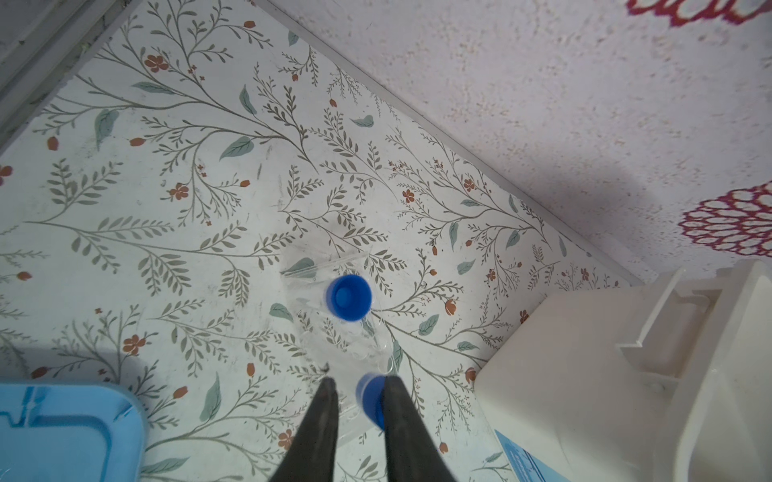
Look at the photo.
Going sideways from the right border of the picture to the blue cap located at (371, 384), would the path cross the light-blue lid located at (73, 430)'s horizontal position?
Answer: no
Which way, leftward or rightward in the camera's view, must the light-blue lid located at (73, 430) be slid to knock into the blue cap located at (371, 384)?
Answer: rightward
